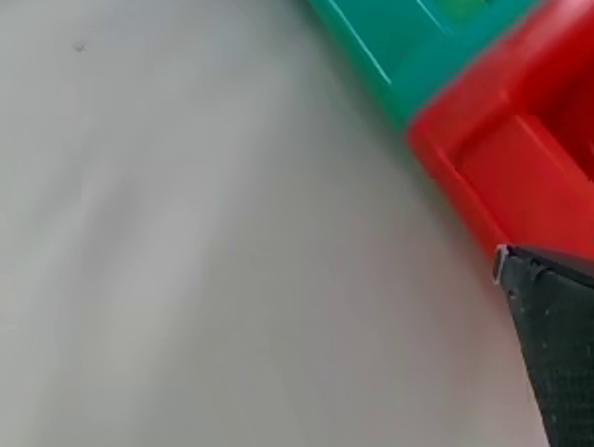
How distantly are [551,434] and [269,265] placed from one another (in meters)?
0.13

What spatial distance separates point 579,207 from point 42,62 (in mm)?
178

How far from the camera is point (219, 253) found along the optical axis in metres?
0.22

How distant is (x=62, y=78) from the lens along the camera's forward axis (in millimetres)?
262

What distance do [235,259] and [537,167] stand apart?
8.3 cm

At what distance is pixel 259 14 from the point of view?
30.1 centimetres

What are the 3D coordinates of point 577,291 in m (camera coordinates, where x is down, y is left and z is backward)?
(0.007, -0.030, -0.090)

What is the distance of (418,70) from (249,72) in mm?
72

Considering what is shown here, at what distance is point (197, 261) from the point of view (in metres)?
0.22

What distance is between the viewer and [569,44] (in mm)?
206

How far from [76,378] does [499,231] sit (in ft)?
0.37

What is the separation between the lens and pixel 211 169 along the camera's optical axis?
246 millimetres

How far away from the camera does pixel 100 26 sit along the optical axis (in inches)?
11.19

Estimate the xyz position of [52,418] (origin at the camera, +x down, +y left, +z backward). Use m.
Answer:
(0.047, 0.059, -0.185)

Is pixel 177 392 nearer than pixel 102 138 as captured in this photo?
Yes

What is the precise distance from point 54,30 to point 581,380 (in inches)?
9.41

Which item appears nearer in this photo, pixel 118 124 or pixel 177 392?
pixel 177 392

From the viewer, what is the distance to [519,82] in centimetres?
20.7

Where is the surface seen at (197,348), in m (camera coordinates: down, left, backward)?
(0.032, 0.026, -0.203)

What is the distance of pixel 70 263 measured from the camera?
215 millimetres
